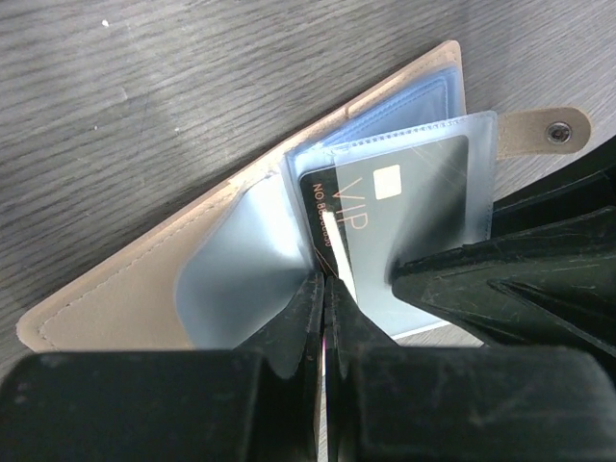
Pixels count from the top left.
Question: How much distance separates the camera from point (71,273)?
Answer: 101 millimeters

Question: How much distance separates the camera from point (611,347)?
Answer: 115 millimeters

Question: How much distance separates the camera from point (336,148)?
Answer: 122 millimeters

